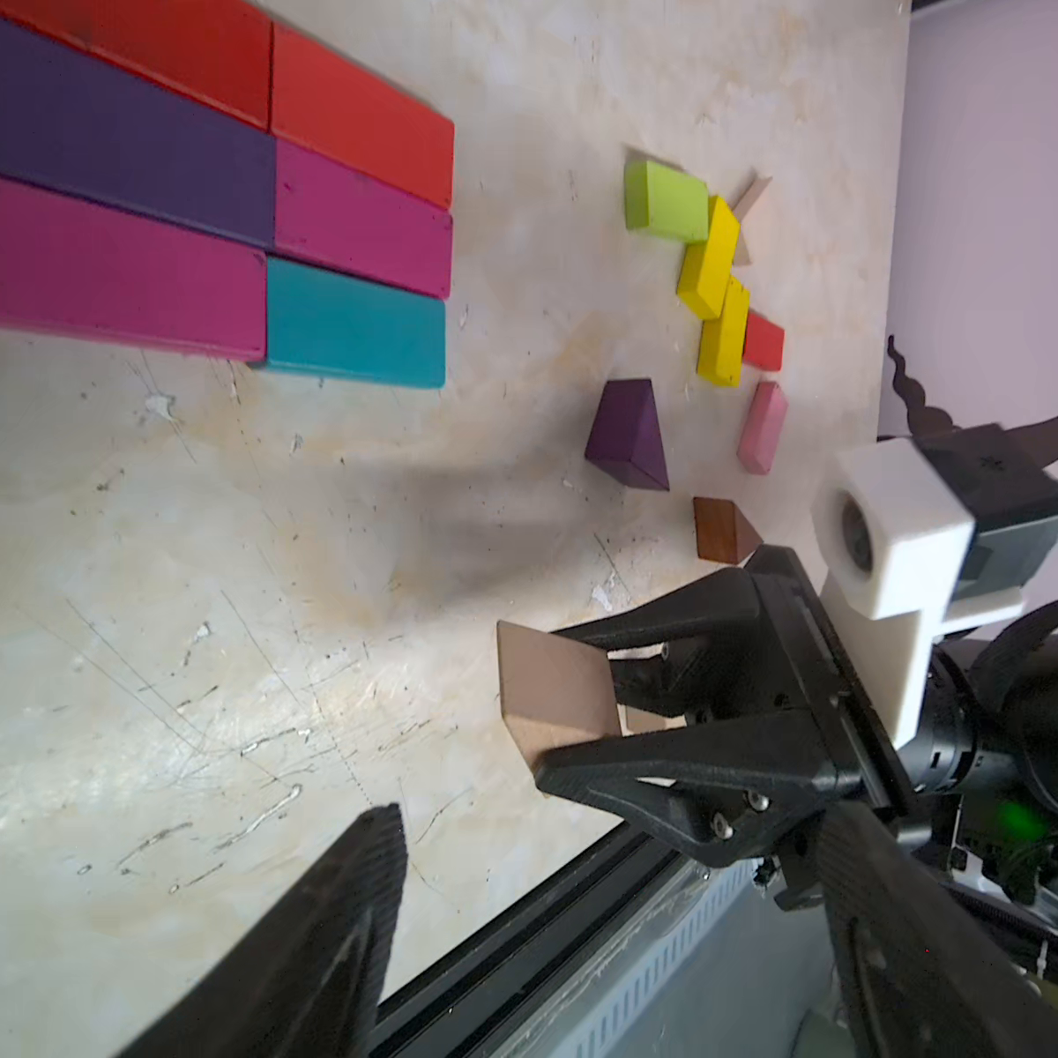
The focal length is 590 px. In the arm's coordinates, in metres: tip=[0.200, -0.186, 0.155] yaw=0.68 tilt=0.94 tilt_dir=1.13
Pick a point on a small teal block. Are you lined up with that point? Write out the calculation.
Small teal block: pixel (349, 328)
Spot straight below the gripper: (248, 648)
Gap right in the picture ≈ 0.029 m
Gap up in the picture ≈ 0.093 m
Picture right, in the arm's axes = (cos(yaw), sin(yaw)) = (cos(0.68), sin(0.68)) = (0.778, 0.629)
Picture up, in the arm's axes = (-sin(yaw), cos(yaw)) = (-0.629, 0.778)
Move = gap right × picture right + gap up × picture up = 0.029 × (0.778, 0.629) + 0.093 × (-0.629, 0.778) = (-0.036, 0.091) m
Goal = tip + move = (0.200, -0.186) + (-0.036, 0.091) = (0.164, -0.095) m
Length of the move = √((-0.036)² + 0.091²) = 0.098 m
Lined up (within 0.02 m)? 0.098 ≥ 0.02, so no
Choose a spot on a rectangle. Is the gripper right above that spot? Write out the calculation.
Rectangle: pixel (62, 266)
Spot straight below the gripper: (248, 648)
Gap right in the picture ≈ -0.039 m
Gap up in the picture ≈ 0.098 m
Picture right, in the arm's axes = (cos(yaw), sin(yaw)) = (cos(0.68), sin(0.68)) = (0.778, 0.629)
Picture up, in the arm's axes = (-sin(yaw), cos(yaw)) = (-0.629, 0.778)
Move = gap right × picture right + gap up × picture up = -0.039 × (0.778, 0.629) + 0.098 × (-0.629, 0.778) = (-0.092, 0.052) m
Goal = tip + move = (0.200, -0.186) + (-0.092, 0.052) = (0.108, -0.134) m
Length of the move = √((-0.092)² + 0.052²) = 0.106 m
Lined up (within 0.02 m)? 0.106 ≥ 0.02, so no
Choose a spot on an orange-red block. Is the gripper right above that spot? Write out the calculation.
Orange-red block: pixel (338, 112)
Spot straight below the gripper: (248, 648)
Gap right in the picture ≈ 0.027 m
Gap up in the picture ≈ 0.153 m
Picture right, in the arm's axes = (cos(yaw), sin(yaw)) = (cos(0.68), sin(0.68)) = (0.778, 0.629)
Picture up, in the arm's axes = (-sin(yaw), cos(yaw)) = (-0.629, 0.778)
Move = gap right × picture right + gap up × picture up = 0.027 × (0.778, 0.629) + 0.153 × (-0.629, 0.778) = (-0.075, 0.136) m
Goal = tip + move = (0.200, -0.186) + (-0.075, 0.136) = (0.125, -0.050) m
Length of the move = √((-0.075)² + 0.136²) = 0.155 m
Lined up (within 0.02 m)? 0.155 ≥ 0.02, so no
